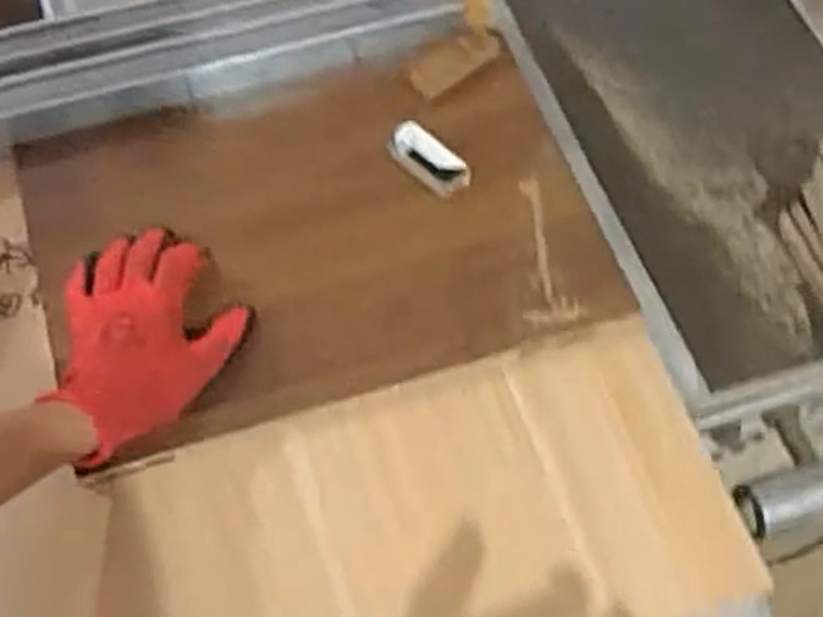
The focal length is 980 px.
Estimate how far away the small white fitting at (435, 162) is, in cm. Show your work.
Endpoints: (393, 129), (466, 186)
Physical span ≈ 7.5 cm
Span in the image = sqrt((466 - 393)^2 + (186 - 129)^2) = 93 px
Distance from the camera = focal length * physical span / span in the image = 980 * 7.5 / 93 = 79.0 cm
